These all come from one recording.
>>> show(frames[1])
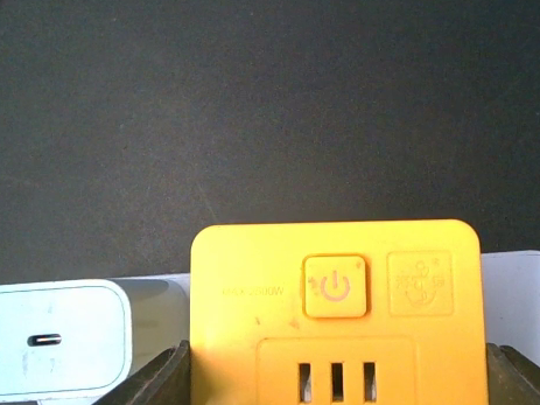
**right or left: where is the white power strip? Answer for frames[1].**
right

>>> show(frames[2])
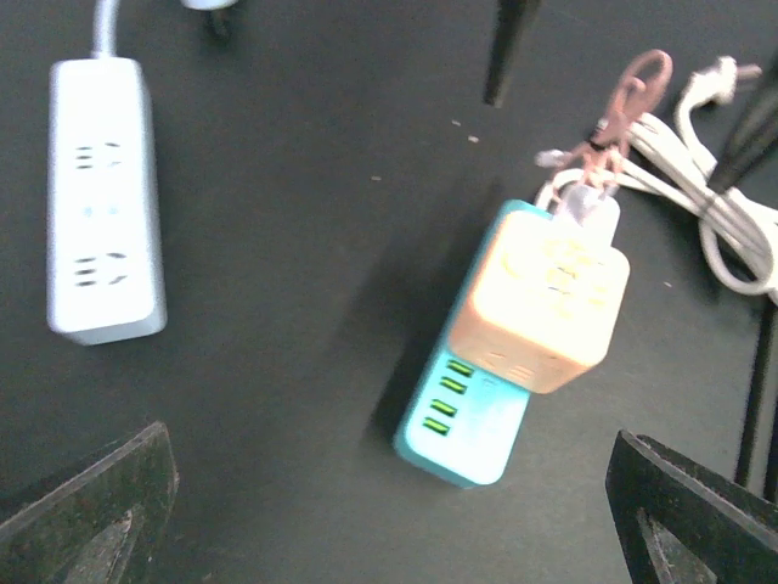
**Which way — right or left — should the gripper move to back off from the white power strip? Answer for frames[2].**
right

